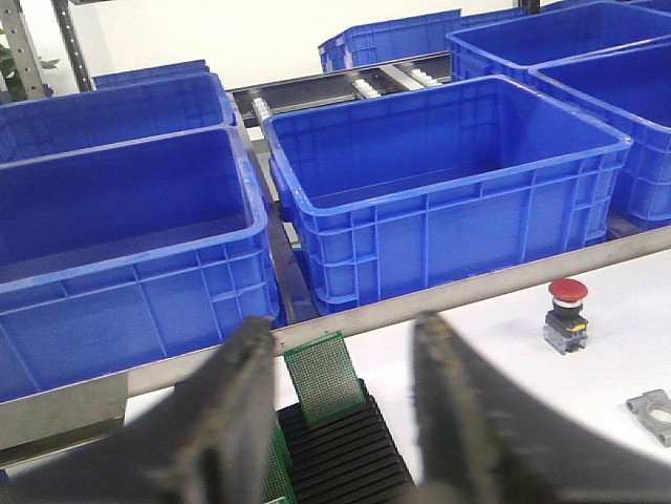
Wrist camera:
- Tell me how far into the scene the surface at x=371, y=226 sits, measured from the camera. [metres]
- about 0.587 metres
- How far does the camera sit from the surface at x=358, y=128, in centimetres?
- about 85.2 centimetres
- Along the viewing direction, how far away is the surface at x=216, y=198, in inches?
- about 33.3 inches
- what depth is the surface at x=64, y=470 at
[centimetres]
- about 6.2 centimetres
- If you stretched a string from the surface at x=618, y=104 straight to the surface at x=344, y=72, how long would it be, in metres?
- about 0.755 metres
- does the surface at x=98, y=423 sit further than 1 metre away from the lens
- no
